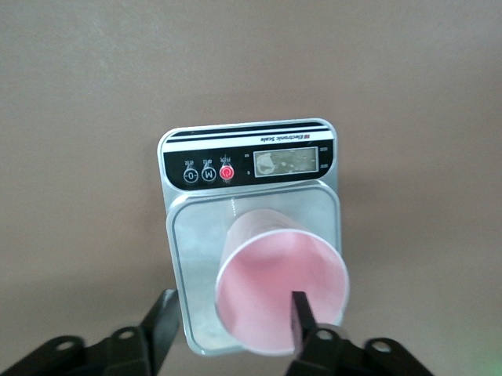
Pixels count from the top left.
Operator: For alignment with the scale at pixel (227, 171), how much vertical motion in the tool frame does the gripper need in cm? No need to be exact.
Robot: 7 cm up.
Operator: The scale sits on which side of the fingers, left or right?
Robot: Left.
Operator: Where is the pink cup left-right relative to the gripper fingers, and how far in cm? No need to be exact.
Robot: 3 cm to the right.
